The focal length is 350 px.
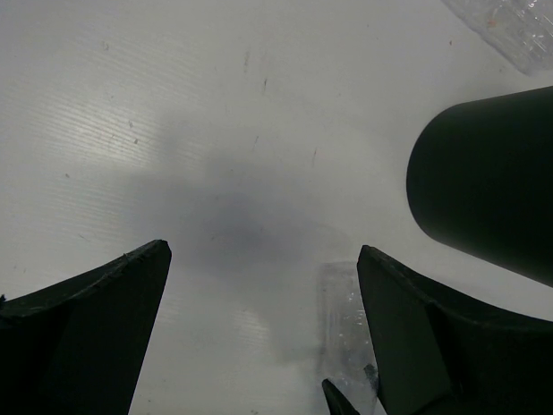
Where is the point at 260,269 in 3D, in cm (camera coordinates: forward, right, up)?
(36.8, -1.6, -6.5)

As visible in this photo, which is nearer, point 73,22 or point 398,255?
point 73,22

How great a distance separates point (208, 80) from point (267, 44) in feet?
0.223

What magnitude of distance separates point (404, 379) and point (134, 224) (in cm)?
28.3

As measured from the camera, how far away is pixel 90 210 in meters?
0.311

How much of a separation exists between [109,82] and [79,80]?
23mm

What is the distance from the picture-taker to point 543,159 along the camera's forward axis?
25.1cm

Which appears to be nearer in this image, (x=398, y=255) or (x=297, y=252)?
(x=297, y=252)

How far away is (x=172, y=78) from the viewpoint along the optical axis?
12.35 inches

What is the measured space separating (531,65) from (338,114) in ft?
0.891

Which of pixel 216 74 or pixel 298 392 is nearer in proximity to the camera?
pixel 216 74

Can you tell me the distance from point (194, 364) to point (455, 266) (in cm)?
33.9

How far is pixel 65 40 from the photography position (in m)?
0.286

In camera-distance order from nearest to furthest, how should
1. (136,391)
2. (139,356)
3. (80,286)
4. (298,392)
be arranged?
(80,286)
(139,356)
(136,391)
(298,392)

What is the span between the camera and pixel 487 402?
0.063m

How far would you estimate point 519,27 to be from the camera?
40.9 cm

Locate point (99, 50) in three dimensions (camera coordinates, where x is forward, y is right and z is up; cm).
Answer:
(29.4, -14.9, 13.2)

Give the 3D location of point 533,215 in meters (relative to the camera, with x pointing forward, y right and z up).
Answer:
(0.259, 0.192, -0.006)

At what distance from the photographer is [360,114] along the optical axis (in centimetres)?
37.4

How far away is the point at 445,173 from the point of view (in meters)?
0.344

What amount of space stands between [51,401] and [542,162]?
1.009ft

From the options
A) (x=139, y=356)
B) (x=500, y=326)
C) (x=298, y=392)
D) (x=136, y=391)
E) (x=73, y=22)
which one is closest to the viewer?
(x=500, y=326)

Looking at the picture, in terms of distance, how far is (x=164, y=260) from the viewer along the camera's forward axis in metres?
0.151
